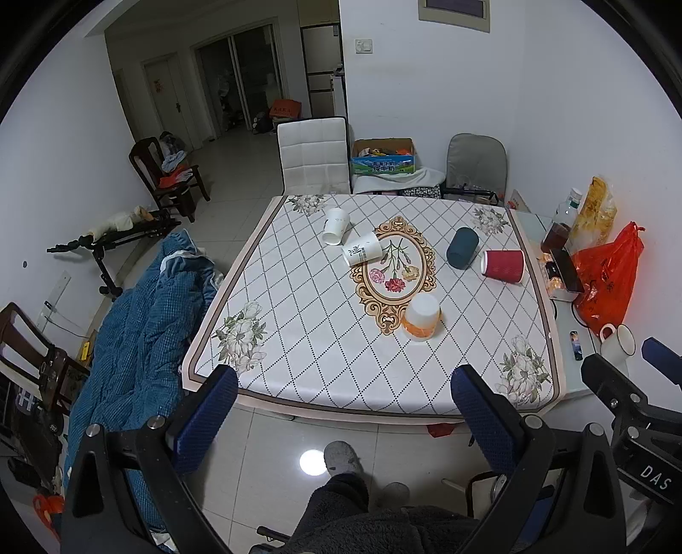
In terms of depth, which comes first from the camera: the blue blanket located at (140, 323) or the white chair located at (313, 155)?
Answer: The blue blanket is the nearer one.
Is it the case that the orange-and-white cup located at (421, 316) is closer to the camera than the dark teal cup located at (463, 247)?
Answer: Yes.
Please estimate how far the dark teal cup located at (463, 247) lies from the patterned tablecloth located at (299, 323). Roughly is fine.
Answer: 442 mm or so.
I need to know which of the red cup located at (503, 265) and the point at (200, 134) is farther from the camera.
Answer: Looks like the point at (200, 134).
Give me the depth of the patterned tablecloth located at (299, 323). Roughly is fine.
Answer: Close to 571 mm.
